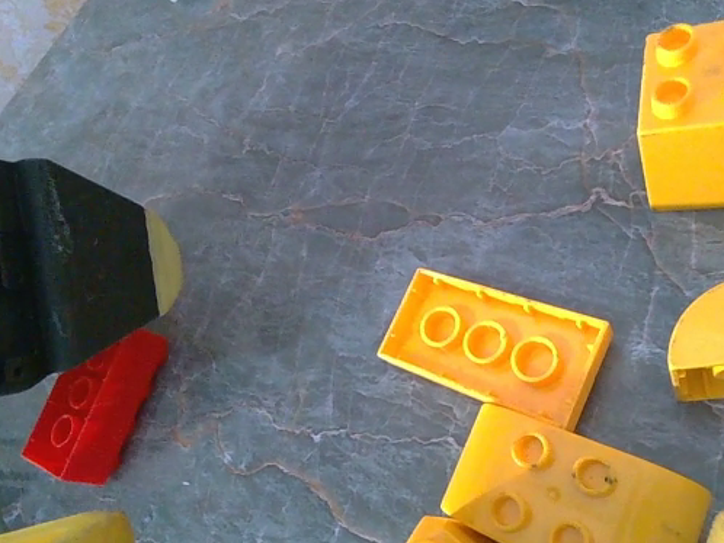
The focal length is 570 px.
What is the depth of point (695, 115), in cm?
13.4
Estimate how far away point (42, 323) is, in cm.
15.8
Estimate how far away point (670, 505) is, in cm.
12.9
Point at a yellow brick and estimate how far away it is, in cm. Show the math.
Location: (714, 77)
Endpoints: (712, 22), (712, 206)
Apparent size = 206 - 22 = 184 px
Real size ≈ 4.7 cm
Distance = focal length · real size / apparent size = 570 · 4.7 / 184 = 14.6 cm
